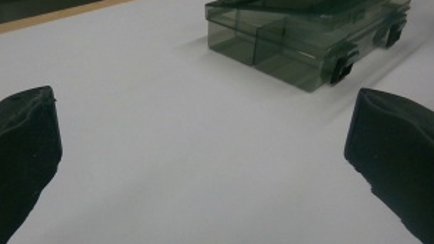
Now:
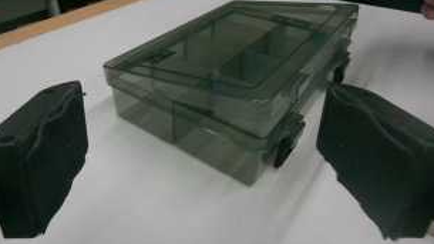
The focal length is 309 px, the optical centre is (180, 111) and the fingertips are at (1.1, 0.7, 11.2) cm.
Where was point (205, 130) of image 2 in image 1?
[281, 58]
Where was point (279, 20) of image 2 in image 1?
out of view
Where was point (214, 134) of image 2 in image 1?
[288, 60]
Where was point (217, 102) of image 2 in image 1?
[288, 29]
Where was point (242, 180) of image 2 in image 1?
[305, 89]
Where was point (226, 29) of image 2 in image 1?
out of view
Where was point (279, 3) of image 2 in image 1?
out of view
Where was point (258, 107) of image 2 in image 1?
[323, 22]
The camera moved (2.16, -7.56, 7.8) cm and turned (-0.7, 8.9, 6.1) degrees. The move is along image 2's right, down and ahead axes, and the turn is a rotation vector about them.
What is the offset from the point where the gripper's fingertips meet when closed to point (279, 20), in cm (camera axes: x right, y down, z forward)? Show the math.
Match in image 1: out of view, so can't triangulate
Depth: about 32.4 cm
Right of the camera = (x - centre x) * depth / focal length = (279 - 180) * 32.4 / 309 = 10.4 cm
Down from the camera = (y - centre y) * depth / focal length = (20 - 111) * 32.4 / 309 = -9.5 cm
From the fingertips = (right, down, depth) - fingertips = (10.4, -9.5, 32.4) - (1.1, 0.7, 11.2) = (9.3, -10.2, 21.2) cm
Is that point where the fingertips would close? no
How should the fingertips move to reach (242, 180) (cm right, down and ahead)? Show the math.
Match in image 1: (305, 89)
Lens distortion: small
With the camera's turn undone = (305, 89) rotated by (0.7, -8.9, -6.1) degrees = (249, 76)
Shift in y = 76 - 180 = -104 px
Pixels from centre = 76 - 111 = -35 px
Depth = (focal length * move down - pixels from centre * move ahead) / shift = (309 * (-7.56) - (-35) * 7.8) / (-104) = (-2336.04 - (-273)) / (-104) = -2063.04 / (-104) = 19.8 cm
Right of the camera = (x - centre x) * depth / focal length = (242 - 180) * 19.8 / 309 = 4.0 cm
Down from the camera = (y - centre y) * depth / focal length = (180 - 111) * 19.8 / 309 = 4.4 cm
From the fingertips = (right, down, depth) - fingertips = (4.0, 4.4, 19.8) - (1.1, 0.7, 11.2) = (2.9, 3.7, 8.6) cm
Is that point where the fingertips would close? no
